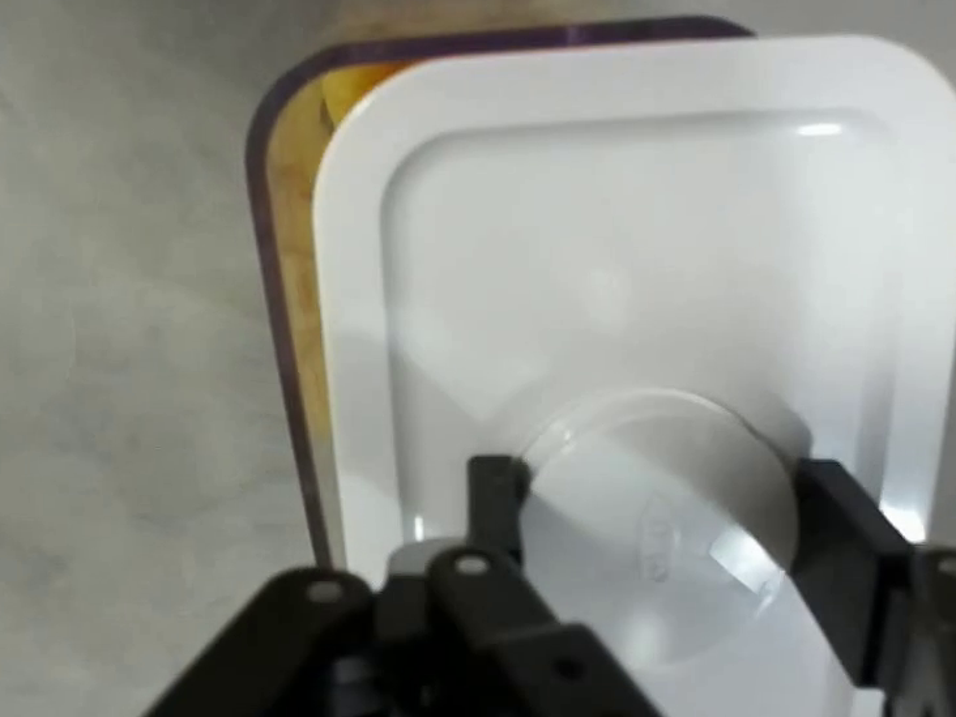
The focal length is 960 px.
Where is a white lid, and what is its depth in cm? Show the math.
Position in the image: (640, 229)
Edges: (328, 381), (948, 381)
Span in the image = 948 − 328 = 620 px
Actual span ≈ 11.2 cm
Depth = focal length × actual span ÷ span in the image = 960 × 11.2 ÷ 620 = 17.3 cm
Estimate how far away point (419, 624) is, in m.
0.118
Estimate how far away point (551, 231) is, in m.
0.165
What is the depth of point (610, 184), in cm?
16.2
